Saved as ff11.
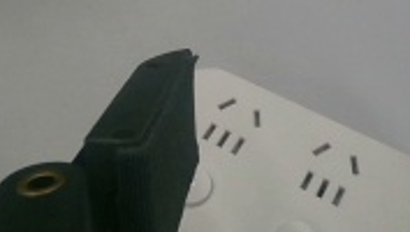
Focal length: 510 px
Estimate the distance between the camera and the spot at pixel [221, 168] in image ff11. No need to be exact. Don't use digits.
nineteen centimetres
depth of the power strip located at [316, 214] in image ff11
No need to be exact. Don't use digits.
eighteen centimetres
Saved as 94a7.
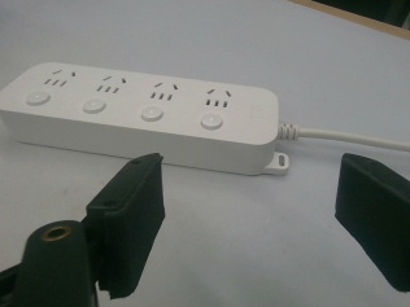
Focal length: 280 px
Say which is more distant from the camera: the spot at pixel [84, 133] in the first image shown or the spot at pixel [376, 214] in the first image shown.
the spot at pixel [84, 133] in the first image shown
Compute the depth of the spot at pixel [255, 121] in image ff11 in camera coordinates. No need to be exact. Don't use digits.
twenty centimetres
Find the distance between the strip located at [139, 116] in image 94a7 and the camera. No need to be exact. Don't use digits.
twenty centimetres
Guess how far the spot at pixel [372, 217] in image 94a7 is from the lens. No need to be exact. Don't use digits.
eight centimetres
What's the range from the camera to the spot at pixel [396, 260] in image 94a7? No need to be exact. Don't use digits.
seven centimetres
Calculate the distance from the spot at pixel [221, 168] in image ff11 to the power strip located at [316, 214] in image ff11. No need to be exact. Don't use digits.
four centimetres
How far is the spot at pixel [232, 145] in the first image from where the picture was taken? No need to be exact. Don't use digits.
twenty centimetres
